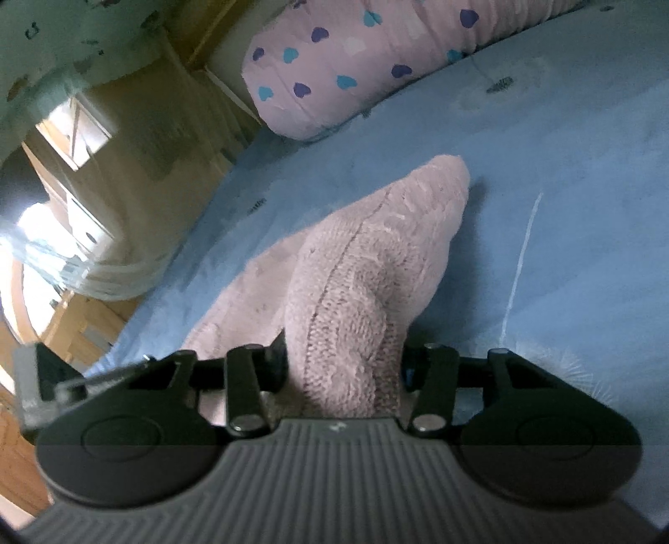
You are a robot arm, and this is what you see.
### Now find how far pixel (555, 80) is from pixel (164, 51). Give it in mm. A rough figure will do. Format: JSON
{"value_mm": 1508}

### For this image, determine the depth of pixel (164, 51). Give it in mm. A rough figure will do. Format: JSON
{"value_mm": 1017}

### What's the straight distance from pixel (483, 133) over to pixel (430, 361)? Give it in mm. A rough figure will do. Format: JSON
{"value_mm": 285}

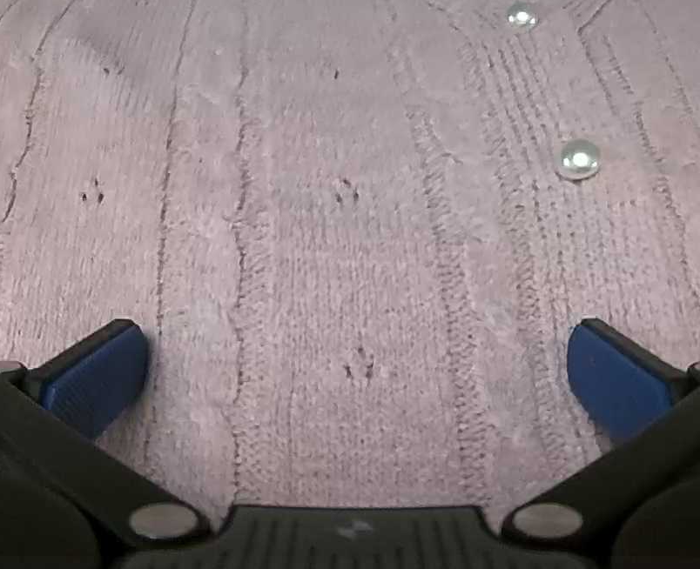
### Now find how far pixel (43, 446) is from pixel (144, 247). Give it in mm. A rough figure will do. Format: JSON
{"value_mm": 92}

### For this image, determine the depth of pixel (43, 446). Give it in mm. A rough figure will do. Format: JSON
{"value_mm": 76}

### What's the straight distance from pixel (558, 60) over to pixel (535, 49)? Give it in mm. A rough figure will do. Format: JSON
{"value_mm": 9}

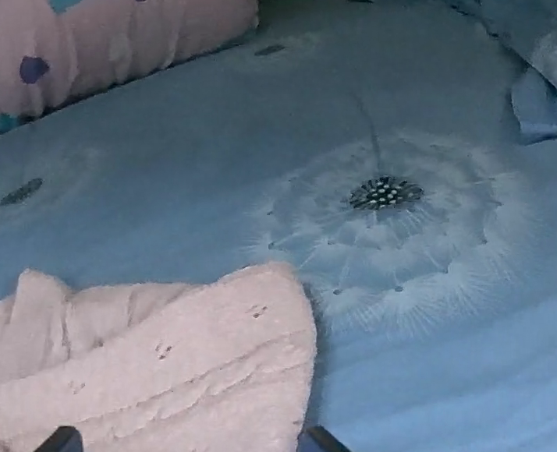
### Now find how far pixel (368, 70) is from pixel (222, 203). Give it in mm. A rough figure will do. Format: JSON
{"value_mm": 251}

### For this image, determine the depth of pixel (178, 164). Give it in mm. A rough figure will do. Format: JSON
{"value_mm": 484}

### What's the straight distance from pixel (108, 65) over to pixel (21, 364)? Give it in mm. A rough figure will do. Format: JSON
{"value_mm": 516}

